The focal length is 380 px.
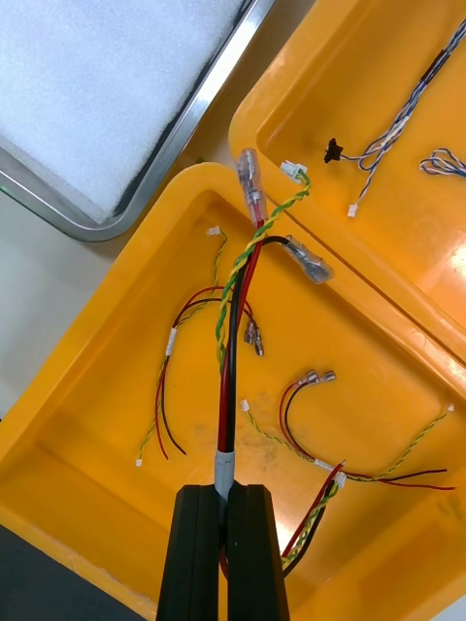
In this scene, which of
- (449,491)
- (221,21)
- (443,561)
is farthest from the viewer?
(449,491)

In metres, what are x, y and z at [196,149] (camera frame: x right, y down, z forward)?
(-0.020, -0.114, 0.270)

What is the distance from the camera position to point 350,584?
1.114ft

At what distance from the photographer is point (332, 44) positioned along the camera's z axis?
200mm

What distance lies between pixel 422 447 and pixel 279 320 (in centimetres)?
16.5

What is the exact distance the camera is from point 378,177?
26.4 centimetres

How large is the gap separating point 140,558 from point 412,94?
1.334 feet

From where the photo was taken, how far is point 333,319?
293 millimetres

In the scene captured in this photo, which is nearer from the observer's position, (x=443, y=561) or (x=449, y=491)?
(x=443, y=561)

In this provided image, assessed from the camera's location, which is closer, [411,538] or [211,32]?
[211,32]

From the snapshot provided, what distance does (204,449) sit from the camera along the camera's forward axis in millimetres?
330

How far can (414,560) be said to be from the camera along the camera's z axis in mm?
307

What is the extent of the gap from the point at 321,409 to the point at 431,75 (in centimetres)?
24.8

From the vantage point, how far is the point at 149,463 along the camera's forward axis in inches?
13.28

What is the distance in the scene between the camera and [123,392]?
1.052ft

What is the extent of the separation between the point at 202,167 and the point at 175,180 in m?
0.02

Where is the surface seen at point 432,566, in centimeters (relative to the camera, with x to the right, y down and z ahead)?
(16.1, 19.8, 29.3)
